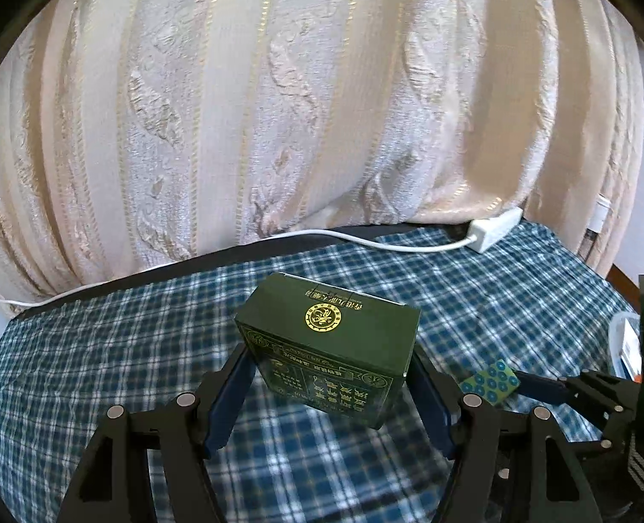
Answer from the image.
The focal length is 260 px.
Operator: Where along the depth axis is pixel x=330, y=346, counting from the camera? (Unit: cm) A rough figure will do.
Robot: 9cm.
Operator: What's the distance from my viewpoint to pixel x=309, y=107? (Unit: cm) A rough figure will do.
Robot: 28cm.
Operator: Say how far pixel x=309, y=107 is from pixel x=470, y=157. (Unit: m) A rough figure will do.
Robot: 0.28m.
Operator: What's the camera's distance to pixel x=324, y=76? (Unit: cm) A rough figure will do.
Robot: 26cm.
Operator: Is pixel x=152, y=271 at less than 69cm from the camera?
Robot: Yes.
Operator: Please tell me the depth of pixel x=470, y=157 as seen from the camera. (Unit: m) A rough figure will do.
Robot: 0.37m.
